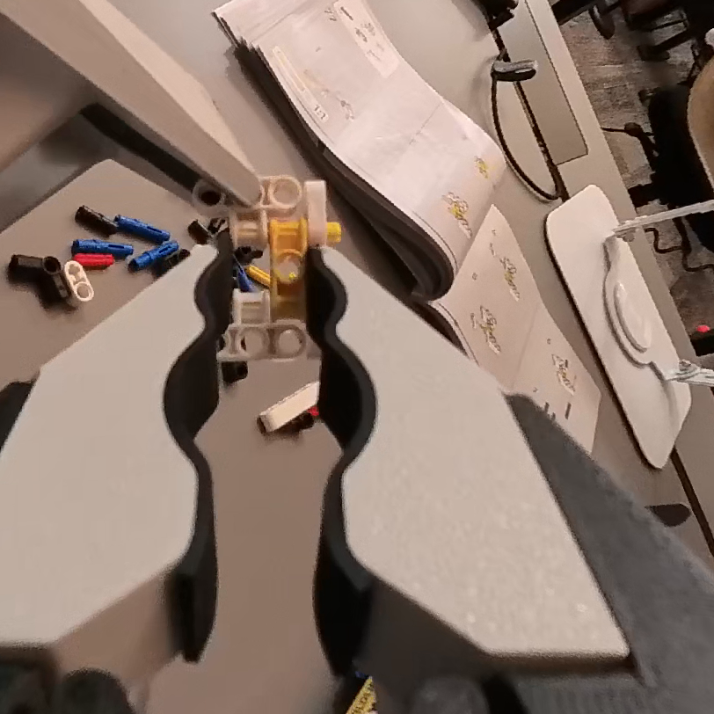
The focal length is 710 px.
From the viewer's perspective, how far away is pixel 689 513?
644mm

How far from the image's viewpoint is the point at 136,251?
10.66 inches

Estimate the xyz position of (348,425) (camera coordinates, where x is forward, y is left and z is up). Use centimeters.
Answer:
(10.6, 0.2, -0.9)

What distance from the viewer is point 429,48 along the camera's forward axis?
1.665 ft

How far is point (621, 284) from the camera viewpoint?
63.6 cm

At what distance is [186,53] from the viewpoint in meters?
0.32

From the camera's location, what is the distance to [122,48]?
0.12 meters

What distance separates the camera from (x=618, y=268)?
0.64m

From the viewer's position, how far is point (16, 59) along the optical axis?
4.87 inches

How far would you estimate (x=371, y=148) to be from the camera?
386mm
